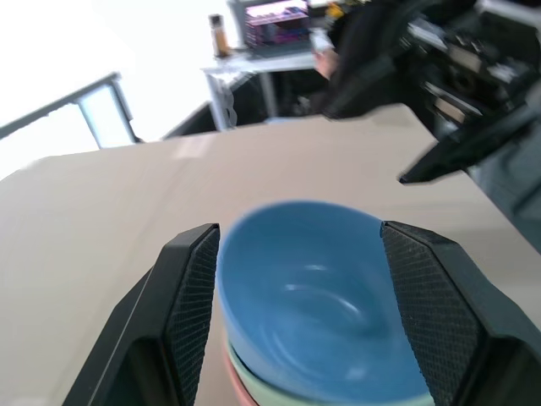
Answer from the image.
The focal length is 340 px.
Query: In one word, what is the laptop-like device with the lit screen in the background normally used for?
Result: Computing
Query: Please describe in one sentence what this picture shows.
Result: A gripper with two black, textured fingers is positioned around a stack of colored bowls on a pale tabletop, with another dark mechanical device and a desk bearing a screen in the blurred background.
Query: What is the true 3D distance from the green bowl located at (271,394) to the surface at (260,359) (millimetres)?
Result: 19 mm
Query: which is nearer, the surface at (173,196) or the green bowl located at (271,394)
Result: the green bowl located at (271,394)
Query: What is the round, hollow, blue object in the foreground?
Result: It is a bowl.
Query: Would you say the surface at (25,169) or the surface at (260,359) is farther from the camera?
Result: the surface at (25,169)
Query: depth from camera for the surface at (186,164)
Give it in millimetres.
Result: 606 mm
